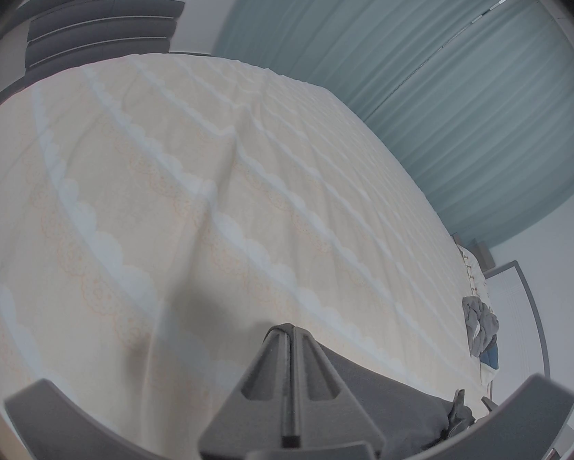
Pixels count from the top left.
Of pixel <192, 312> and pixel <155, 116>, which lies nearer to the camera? pixel <192, 312>
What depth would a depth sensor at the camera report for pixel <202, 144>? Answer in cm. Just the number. 15.7
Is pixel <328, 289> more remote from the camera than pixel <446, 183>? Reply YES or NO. NO
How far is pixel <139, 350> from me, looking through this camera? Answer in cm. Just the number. 6.2
